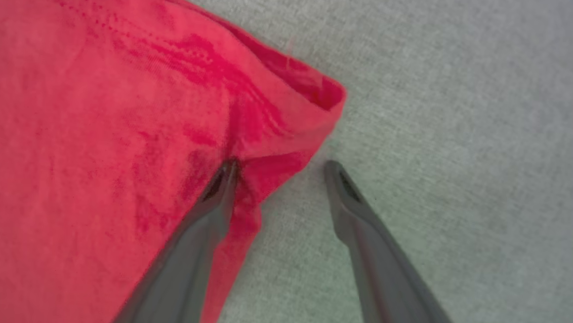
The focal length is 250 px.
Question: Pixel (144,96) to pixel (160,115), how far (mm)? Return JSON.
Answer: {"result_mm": 10}

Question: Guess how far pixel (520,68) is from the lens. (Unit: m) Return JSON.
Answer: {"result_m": 0.094}

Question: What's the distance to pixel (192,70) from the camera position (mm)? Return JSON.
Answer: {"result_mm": 93}

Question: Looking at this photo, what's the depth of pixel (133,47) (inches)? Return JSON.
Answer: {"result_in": 3.6}

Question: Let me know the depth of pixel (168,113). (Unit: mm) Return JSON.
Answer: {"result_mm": 94}

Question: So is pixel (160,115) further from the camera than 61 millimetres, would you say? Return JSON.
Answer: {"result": true}

